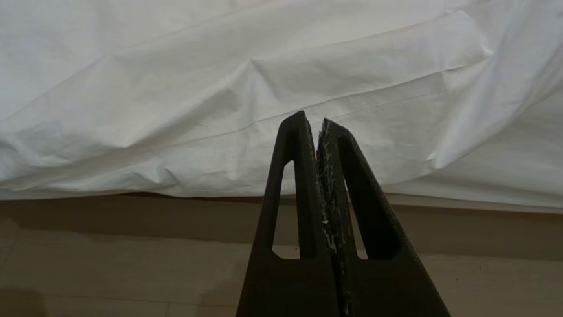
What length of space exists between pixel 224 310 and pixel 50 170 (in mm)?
537

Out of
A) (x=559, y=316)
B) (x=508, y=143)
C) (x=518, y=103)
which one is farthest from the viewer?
(x=559, y=316)

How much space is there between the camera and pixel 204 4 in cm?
36.3

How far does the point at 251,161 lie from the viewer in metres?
0.344

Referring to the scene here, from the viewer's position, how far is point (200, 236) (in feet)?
2.871

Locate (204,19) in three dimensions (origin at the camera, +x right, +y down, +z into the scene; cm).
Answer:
(-6.7, -12.1, 36.0)

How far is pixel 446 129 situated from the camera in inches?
12.18

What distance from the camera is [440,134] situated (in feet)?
1.012

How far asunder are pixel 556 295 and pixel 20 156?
0.928 m

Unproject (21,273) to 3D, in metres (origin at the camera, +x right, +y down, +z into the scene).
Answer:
(-0.510, 0.225, 0.822)

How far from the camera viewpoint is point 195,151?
358mm

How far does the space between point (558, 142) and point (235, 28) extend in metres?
0.363

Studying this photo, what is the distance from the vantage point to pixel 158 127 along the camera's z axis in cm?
33.1

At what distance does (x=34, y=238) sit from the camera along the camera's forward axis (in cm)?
86.8

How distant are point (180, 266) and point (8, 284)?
32.8 centimetres

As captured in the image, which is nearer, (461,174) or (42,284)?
(461,174)

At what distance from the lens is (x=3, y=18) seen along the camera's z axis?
362mm

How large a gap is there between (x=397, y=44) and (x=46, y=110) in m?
0.261

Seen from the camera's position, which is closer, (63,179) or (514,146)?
(63,179)

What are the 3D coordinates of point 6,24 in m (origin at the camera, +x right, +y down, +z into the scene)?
(-0.239, -0.116, 0.361)

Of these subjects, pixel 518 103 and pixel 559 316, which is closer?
pixel 518 103

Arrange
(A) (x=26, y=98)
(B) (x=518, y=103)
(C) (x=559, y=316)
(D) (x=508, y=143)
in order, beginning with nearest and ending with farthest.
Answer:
(B) (x=518, y=103) → (A) (x=26, y=98) → (D) (x=508, y=143) → (C) (x=559, y=316)

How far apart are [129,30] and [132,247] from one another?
0.604 meters
